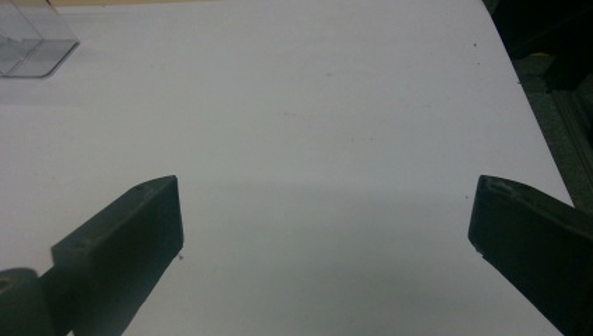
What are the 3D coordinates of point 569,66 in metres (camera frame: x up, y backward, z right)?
(0.326, -0.963, 0.877)

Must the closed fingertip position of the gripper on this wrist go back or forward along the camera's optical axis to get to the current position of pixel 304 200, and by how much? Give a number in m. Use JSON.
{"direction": "forward", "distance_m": 0.068}

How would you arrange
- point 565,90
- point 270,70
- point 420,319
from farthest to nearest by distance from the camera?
point 565,90 → point 270,70 → point 420,319

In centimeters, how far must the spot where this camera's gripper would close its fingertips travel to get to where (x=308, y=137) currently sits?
9.9

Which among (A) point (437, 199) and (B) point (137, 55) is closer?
(A) point (437, 199)

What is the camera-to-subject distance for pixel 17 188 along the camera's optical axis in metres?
0.203

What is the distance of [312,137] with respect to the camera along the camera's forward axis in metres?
0.207

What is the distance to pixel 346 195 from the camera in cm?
18.0

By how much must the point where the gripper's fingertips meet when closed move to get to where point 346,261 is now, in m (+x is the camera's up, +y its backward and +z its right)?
(-0.040, -0.046, 0.018)

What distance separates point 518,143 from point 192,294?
0.700 ft

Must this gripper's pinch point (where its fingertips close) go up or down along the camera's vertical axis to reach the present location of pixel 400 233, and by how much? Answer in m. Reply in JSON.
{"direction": "down", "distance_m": 0.027}

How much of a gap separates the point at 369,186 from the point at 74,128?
22.5cm

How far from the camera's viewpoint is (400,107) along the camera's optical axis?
21.7 cm

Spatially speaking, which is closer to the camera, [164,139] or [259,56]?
[164,139]

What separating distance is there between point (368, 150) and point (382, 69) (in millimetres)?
83

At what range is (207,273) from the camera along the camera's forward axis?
0.160 meters

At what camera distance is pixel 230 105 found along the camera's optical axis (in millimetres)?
232

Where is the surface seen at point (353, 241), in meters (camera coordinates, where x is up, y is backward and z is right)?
(-0.039, -0.164, 0.031)

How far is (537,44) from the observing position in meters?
0.969

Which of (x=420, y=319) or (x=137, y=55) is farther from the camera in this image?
(x=137, y=55)

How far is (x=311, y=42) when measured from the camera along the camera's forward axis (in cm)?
27.0

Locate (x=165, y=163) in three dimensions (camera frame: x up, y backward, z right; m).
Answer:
(0.004, -0.205, -0.088)

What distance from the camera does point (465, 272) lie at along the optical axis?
15.0 cm

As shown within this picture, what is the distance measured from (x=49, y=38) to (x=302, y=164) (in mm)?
297

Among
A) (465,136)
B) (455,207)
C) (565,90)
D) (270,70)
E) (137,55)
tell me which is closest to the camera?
(455,207)

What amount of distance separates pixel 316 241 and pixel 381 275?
0.121ft

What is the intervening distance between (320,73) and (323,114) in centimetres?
4.5
